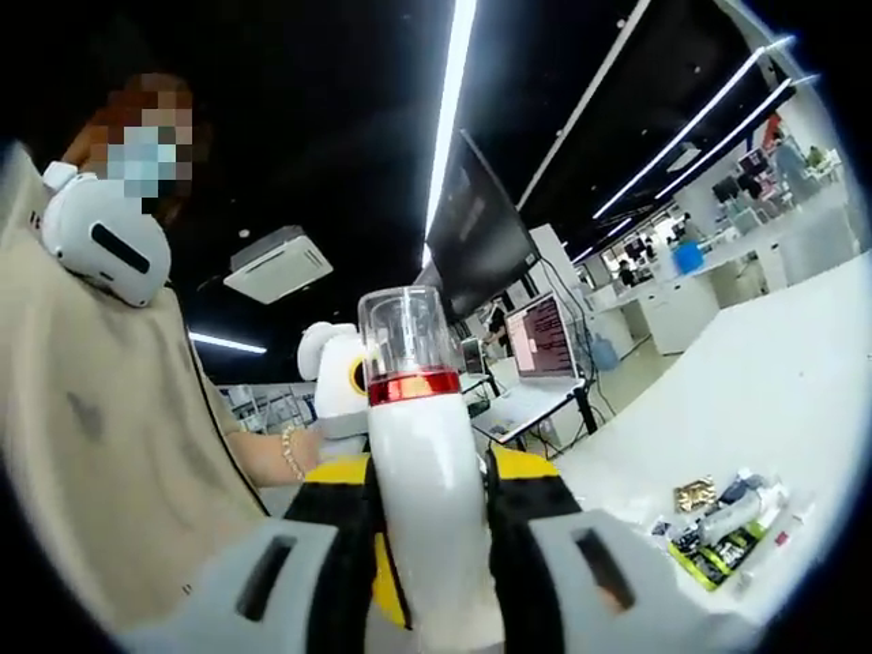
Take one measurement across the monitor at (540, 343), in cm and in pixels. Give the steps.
Physical span ~ 21.1 cm
Opposite edges: (529, 303), (549, 376)
Apparent span = sqrt((549 - 529)**2 + (376 - 303)**2) = 76 px
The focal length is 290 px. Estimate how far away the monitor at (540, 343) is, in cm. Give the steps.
Distance = focal length * physical span / apparent span = 290 * 21.1 / 76 = 80.5 cm
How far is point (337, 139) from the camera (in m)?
1.667
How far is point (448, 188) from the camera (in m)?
0.723
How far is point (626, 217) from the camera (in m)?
4.308
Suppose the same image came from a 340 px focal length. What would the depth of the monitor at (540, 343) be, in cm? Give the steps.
Distance = focal length * physical span / apparent span = 340 * 21.1 / 76 = 94.4 cm
